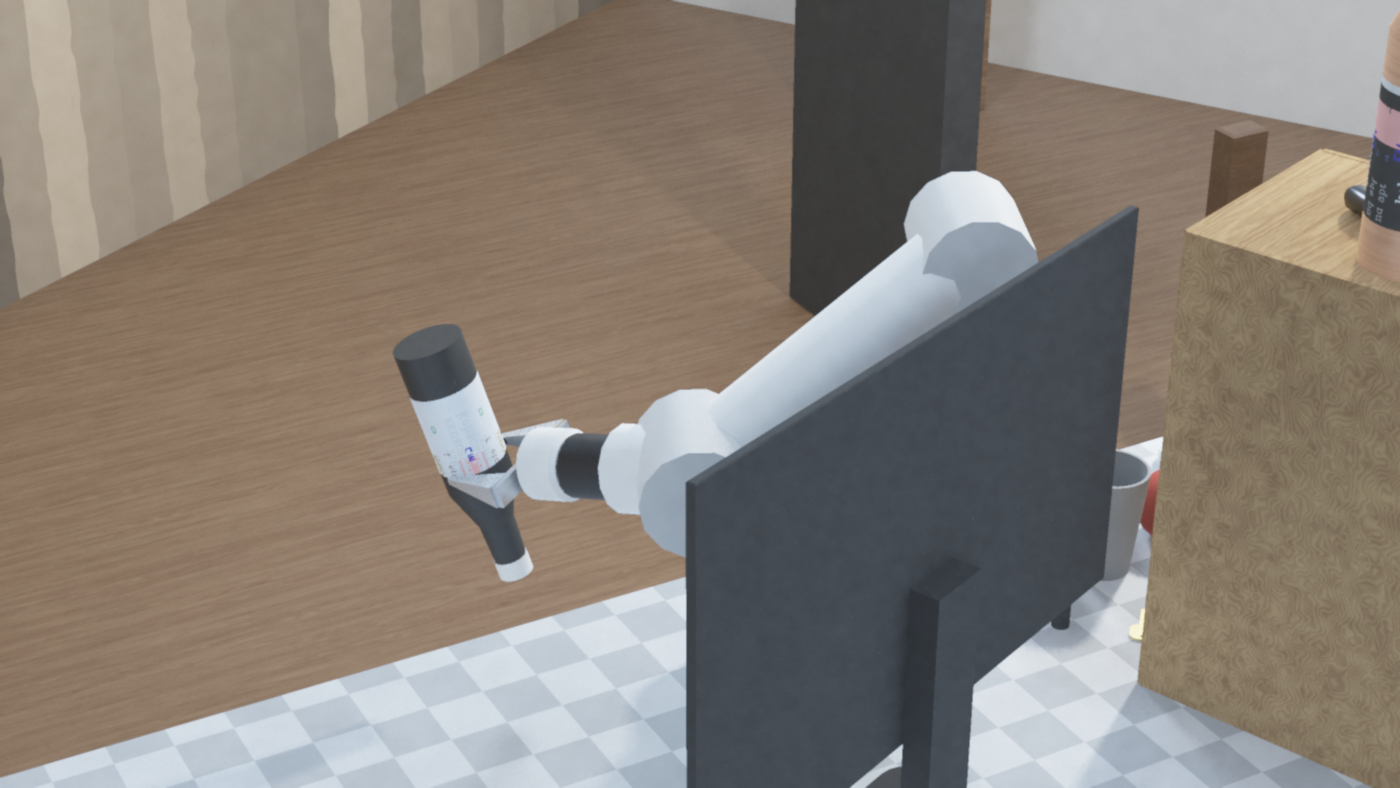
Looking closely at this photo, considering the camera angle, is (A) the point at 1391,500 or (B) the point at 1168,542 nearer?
(A) the point at 1391,500

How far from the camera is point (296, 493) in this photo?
12.604 feet

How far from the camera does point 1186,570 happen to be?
1.985 m

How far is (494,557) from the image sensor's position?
2.035 meters

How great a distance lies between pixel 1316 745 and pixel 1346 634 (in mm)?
116

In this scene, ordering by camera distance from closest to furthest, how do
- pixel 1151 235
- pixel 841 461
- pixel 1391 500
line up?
pixel 841 461
pixel 1391 500
pixel 1151 235

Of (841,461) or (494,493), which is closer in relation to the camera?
(841,461)

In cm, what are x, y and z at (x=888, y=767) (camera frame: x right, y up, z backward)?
(15.7, -31.0, -196.1)

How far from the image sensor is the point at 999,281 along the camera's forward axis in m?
1.896

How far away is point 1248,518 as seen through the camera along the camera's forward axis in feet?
6.308

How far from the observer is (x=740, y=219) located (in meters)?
4.818

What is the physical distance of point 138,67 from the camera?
461.0 centimetres

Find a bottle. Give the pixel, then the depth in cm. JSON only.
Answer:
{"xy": [461, 433], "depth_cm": 195.8}

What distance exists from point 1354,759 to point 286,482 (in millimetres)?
2290

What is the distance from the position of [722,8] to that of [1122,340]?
4241 millimetres

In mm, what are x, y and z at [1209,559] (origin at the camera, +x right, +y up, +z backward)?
(424, -138, -1964)

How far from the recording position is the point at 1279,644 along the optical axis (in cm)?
194.8

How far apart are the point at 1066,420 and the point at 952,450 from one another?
0.169m
